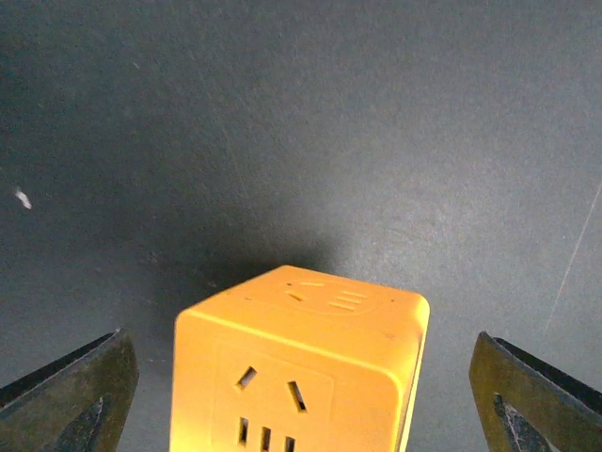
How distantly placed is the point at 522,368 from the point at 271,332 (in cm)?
5.4

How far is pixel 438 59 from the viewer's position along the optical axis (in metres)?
0.151

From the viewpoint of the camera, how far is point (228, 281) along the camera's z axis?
143 millimetres

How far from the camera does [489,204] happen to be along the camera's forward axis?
172mm

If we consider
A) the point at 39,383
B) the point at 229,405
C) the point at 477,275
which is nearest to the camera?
the point at 39,383

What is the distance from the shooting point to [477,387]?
0.092 meters

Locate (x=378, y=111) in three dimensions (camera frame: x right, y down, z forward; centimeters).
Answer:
(3.1, -4.7, 14.8)

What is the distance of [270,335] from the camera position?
0.279 ft

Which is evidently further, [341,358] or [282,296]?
[282,296]

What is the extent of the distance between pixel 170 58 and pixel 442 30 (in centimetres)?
10.8

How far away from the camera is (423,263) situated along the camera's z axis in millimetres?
167

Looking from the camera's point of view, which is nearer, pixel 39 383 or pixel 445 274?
pixel 39 383

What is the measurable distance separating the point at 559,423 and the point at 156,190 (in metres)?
0.126

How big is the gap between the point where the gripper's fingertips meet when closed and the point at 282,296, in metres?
0.021

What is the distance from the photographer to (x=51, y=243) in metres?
0.123

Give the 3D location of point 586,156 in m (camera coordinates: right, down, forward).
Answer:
(0.143, -0.036, 0.183)

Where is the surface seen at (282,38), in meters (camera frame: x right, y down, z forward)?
(-0.007, -0.069, 0.132)

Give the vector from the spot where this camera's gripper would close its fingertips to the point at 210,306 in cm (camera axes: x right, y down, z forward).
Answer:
(-2.5, -1.3, 0.1)

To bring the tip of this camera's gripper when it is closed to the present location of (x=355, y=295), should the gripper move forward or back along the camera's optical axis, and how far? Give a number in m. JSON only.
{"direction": "forward", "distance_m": 0.023}

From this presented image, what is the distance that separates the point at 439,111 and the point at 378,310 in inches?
3.73

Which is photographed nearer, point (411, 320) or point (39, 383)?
point (39, 383)

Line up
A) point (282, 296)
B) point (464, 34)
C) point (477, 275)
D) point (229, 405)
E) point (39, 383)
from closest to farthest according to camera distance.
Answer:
point (39, 383)
point (229, 405)
point (282, 296)
point (464, 34)
point (477, 275)

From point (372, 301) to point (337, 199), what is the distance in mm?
50

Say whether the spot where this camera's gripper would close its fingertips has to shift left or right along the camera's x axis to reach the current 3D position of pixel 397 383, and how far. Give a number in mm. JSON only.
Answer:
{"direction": "right", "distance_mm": 19}

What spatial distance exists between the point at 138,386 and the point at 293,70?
0.133 metres

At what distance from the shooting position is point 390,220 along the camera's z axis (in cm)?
15.8

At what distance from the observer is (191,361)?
91 millimetres
